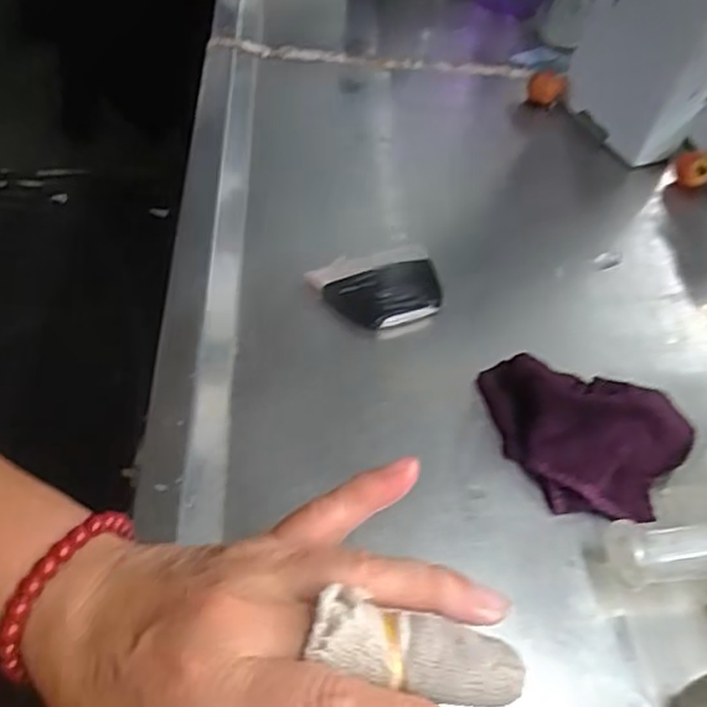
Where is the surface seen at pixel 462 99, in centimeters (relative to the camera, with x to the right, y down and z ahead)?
(9.3, -22.0, 63.4)

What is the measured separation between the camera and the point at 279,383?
1.350 ft

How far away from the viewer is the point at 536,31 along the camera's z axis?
28.20 inches

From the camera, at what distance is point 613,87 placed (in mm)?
603

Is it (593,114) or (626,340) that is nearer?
(626,340)

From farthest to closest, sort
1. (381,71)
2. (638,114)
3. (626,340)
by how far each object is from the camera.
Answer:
(381,71)
(638,114)
(626,340)

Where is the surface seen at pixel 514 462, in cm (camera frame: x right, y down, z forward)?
(8.7, 5.9, 40.3)

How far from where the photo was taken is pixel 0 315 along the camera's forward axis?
890 mm

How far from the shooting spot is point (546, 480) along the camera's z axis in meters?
0.39

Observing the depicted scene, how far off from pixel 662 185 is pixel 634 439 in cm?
30.2

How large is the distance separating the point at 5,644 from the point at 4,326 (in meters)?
0.73

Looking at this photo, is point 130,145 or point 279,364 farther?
point 130,145

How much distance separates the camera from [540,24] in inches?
28.34

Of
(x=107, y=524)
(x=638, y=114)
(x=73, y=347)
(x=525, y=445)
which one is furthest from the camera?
(x=73, y=347)

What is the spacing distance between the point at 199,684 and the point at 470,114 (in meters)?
0.53

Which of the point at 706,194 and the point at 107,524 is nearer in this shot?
the point at 107,524

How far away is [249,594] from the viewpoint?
0.22m

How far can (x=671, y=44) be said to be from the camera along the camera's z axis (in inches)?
21.39

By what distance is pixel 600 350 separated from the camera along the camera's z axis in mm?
486

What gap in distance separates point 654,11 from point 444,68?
0.18 metres

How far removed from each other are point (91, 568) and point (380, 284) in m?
0.27

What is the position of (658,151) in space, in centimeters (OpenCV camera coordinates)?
(24.2, -16.1, 59.7)

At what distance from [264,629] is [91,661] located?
0.06 meters
